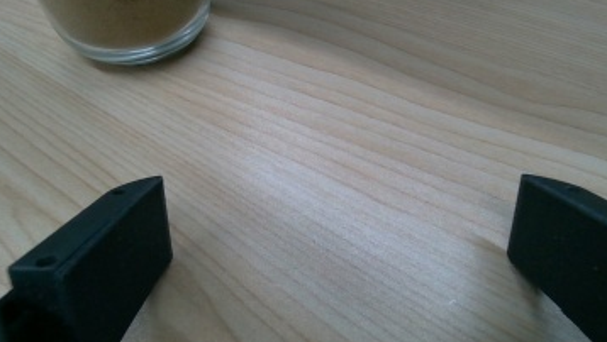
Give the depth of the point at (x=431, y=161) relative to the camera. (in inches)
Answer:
4.8
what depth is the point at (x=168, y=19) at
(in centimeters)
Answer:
13.8
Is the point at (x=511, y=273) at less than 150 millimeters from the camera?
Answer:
yes
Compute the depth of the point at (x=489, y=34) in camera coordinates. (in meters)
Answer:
0.164
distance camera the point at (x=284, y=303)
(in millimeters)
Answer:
94
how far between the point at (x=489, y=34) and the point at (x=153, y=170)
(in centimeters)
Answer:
15.3
